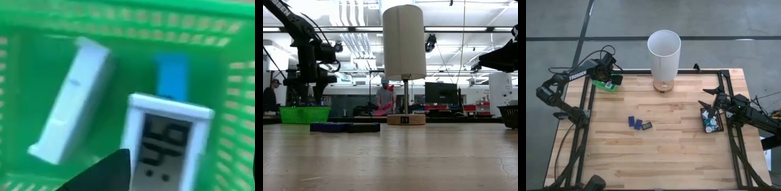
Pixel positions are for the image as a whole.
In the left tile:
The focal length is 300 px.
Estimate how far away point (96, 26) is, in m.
0.150
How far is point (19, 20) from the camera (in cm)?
15.5
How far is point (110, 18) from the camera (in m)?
0.137
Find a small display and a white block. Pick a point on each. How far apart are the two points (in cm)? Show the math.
Small display: at (164, 164), depth ≈ 12.9 cm
White block: at (69, 103), depth ≈ 14.0 cm
Difference in the image plane ≈ 5.2 cm
Depth difference = 14.0 − 12.9 = 1.1 cm
Distance = √(difference in the image plane² + depth difference²) = √(5.2² + 1.1²) = 5.3 cm
